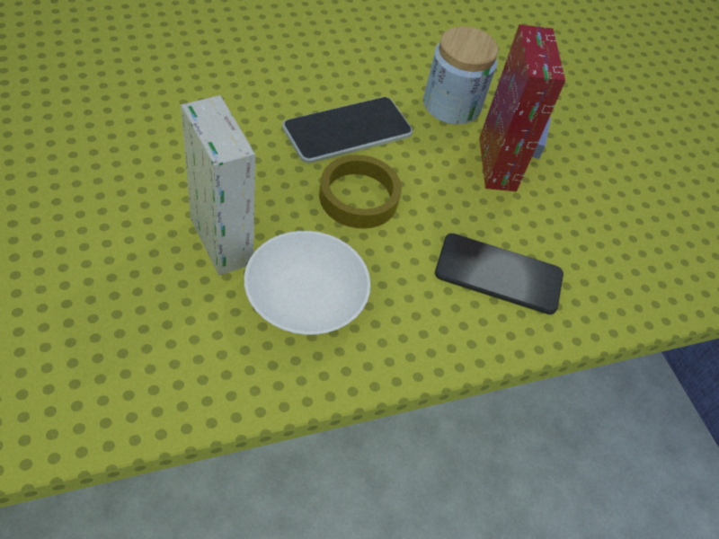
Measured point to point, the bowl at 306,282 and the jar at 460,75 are 13 inches apart.
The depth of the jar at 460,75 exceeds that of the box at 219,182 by 9 inches.
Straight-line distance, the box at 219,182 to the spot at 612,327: 18 inches.
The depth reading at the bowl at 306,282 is 31 inches.
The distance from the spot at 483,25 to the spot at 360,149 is 14 inches.
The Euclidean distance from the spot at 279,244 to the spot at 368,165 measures 7 inches.
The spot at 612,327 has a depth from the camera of 32 inches.
